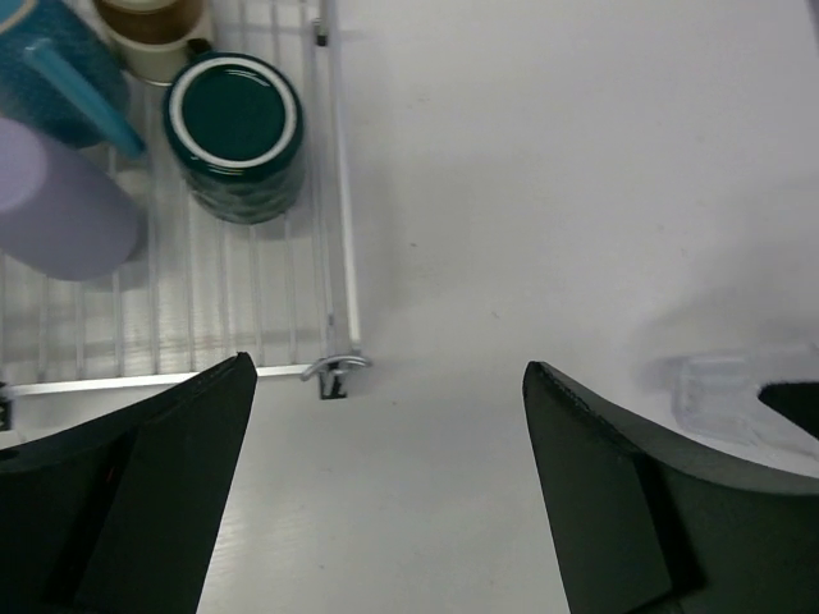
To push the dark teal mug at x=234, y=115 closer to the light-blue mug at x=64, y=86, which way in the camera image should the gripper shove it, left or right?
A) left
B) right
A) left
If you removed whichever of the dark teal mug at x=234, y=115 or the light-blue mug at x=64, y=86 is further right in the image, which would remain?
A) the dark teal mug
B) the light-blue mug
B) the light-blue mug
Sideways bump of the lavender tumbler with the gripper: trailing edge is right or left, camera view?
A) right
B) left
A) right
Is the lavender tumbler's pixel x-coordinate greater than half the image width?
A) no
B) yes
A) no
